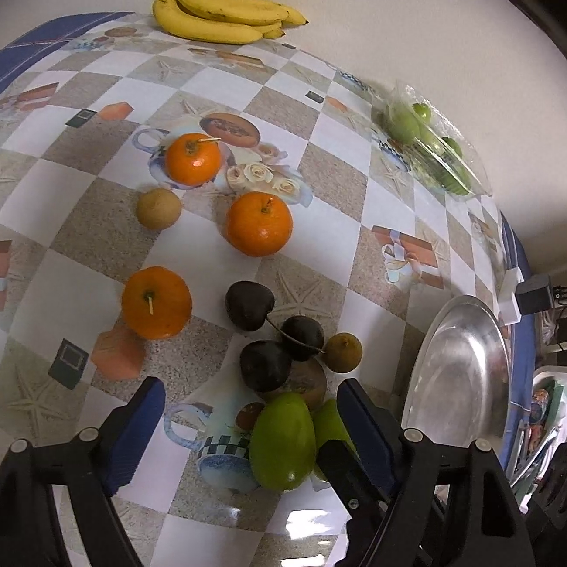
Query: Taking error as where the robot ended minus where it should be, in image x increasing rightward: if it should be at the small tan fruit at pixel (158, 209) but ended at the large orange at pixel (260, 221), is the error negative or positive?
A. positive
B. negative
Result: A. positive
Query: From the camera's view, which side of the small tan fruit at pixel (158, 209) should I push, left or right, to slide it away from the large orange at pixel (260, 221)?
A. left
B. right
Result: B. right
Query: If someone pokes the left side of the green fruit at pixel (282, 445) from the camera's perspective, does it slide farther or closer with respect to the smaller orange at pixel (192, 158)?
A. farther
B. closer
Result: A. farther
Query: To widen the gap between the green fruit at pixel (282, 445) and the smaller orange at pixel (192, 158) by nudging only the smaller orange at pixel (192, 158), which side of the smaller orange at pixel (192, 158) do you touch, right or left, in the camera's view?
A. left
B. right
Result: B. right
